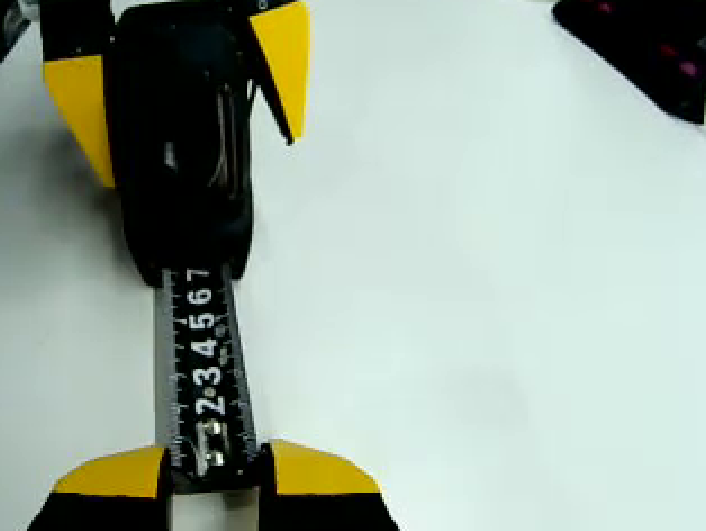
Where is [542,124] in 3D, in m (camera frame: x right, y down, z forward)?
(0.132, -0.087, 0.292)

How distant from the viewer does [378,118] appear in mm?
260

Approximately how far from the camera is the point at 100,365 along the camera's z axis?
138mm

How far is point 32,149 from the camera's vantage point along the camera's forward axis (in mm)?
201

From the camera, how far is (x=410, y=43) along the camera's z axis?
0.34 meters

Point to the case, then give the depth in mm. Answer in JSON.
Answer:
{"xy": [183, 145], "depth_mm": 134}

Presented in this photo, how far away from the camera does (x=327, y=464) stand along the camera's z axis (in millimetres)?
98

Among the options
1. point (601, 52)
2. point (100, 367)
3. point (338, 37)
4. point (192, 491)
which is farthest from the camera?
point (601, 52)

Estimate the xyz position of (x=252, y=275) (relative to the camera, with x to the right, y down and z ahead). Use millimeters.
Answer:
(-37, 4, 175)

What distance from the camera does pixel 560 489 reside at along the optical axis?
0.457 ft

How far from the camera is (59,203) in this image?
180mm

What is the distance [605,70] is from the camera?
0.40m

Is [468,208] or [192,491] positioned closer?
[192,491]

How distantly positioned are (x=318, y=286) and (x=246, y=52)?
0.09 m

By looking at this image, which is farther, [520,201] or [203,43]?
[520,201]

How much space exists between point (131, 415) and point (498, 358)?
0.13 metres

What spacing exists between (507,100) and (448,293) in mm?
186

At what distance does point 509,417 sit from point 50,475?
0.483ft
